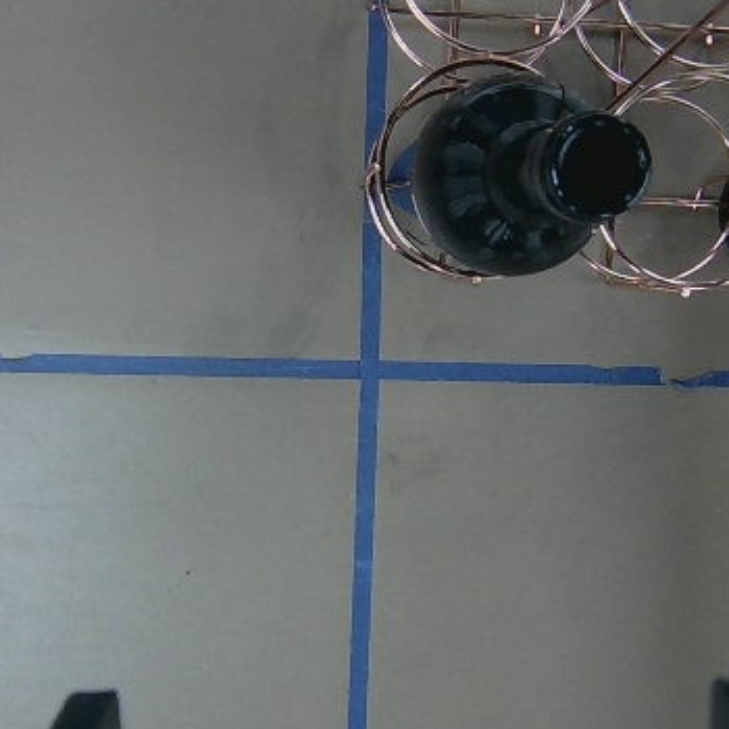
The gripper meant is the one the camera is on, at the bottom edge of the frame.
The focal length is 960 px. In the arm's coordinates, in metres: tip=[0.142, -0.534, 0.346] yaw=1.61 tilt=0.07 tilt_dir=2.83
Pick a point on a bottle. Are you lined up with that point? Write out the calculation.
Bottle: at (521, 167)
Spot straight below the gripper: (347, 445)
Error right in the picture ≈ 0.044 m
Error up in the picture ≈ 0.107 m
Picture right, in the arm's axes = (cos(yaw), sin(yaw)) = (cos(1.61), sin(1.61)) = (-0.039, 0.999)
Picture up, in the arm's axes = (-sin(yaw), cos(yaw)) = (-0.999, -0.039)
Move = error right * picture right + error up * picture up = 0.044 * (-0.039, 0.999) + 0.107 * (-0.999, -0.039) = (-0.109, 0.040) m
Goal = tip + move = (0.142, -0.534) + (-0.109, 0.040) = (0.033, -0.494) m
Length of the move = sqrt((-0.109)^2 + 0.040^2) = 0.116 m
Lined up (within 0.02 m)? 0.116 >= 0.02, so no
